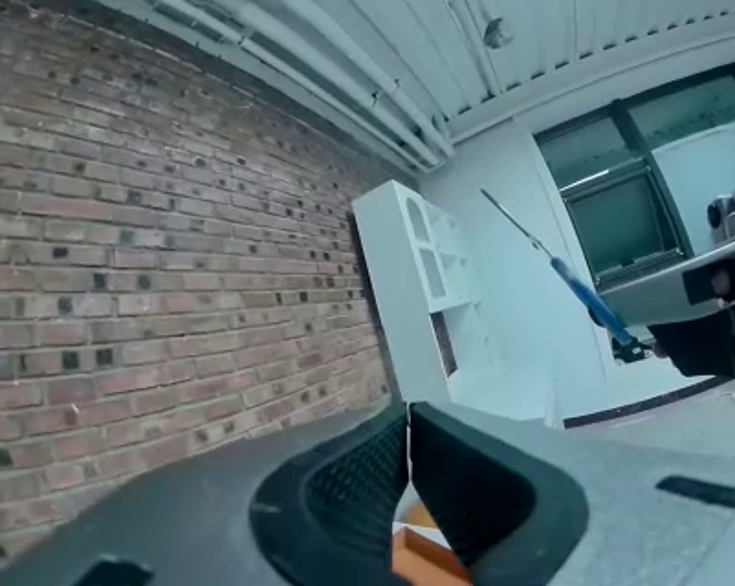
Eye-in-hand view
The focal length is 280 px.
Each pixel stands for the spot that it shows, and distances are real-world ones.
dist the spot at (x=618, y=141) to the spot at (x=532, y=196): 3.8 feet
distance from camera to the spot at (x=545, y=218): 6.3 feet
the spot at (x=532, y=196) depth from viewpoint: 6.4 feet
